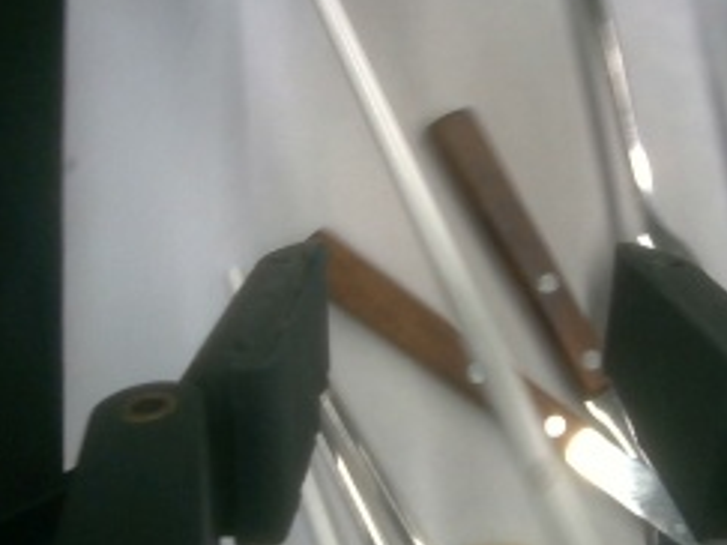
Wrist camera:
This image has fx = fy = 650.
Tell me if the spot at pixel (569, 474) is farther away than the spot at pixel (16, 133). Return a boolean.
False

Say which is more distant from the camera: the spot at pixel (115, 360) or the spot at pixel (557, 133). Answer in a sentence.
In terms of distance to the camera, between the spot at pixel (115, 360) and the spot at pixel (557, 133) the larger belongs to the spot at pixel (557, 133).

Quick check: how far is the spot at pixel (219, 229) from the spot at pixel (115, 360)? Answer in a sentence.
The distance of the spot at pixel (219, 229) from the spot at pixel (115, 360) is about 4.6 centimeters.

